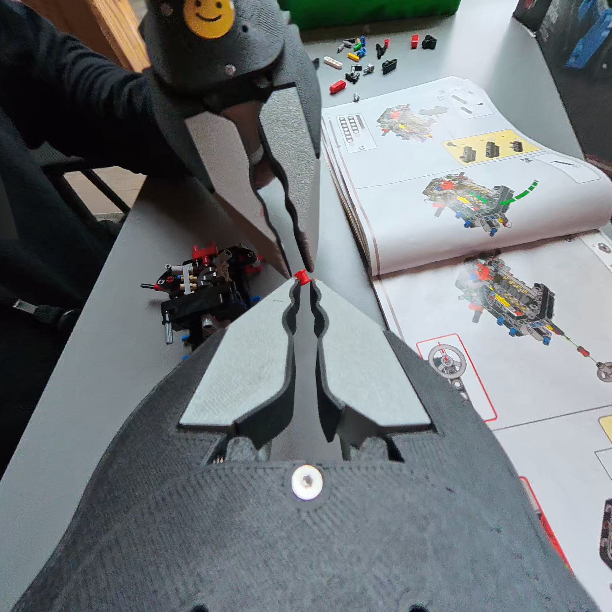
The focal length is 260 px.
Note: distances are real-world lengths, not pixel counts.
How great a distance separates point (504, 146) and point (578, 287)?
0.161 meters

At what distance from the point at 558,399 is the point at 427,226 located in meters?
0.146

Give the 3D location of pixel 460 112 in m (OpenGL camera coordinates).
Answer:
(0.181, 0.227, -0.300)

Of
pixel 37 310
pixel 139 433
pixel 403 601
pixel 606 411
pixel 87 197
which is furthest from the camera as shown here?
pixel 87 197

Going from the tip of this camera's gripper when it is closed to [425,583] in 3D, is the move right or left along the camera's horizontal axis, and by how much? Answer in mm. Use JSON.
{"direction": "right", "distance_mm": 18}

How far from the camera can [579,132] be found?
259 mm

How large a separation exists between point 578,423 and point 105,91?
50.0cm

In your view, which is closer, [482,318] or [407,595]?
[407,595]

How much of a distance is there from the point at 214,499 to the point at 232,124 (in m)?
0.168

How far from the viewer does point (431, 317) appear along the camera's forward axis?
19.9cm

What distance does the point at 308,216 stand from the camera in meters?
0.148

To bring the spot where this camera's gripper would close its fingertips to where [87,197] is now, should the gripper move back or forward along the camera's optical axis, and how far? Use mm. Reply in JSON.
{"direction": "forward", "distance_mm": 1296}

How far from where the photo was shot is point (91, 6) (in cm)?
62.3

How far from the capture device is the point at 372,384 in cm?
7.5

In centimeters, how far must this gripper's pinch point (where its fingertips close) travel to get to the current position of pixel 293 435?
10.8

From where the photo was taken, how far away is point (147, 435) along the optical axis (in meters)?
0.061

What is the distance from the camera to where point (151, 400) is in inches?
2.74

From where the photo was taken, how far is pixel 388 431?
0.207 ft

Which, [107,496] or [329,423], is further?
[329,423]

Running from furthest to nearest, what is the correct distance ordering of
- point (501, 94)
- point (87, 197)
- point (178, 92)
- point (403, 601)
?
point (87, 197), point (501, 94), point (178, 92), point (403, 601)

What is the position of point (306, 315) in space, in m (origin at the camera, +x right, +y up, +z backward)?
(0.000, -0.008, -0.218)

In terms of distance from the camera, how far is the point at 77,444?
195 mm

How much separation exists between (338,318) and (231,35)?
161mm

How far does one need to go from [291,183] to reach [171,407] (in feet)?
0.419

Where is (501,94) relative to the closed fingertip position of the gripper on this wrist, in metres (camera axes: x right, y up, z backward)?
(0.234, 0.239, -0.154)

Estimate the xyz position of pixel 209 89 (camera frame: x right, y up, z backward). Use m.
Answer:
(-0.052, 0.117, -0.139)

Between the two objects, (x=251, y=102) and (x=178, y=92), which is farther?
(x=251, y=102)
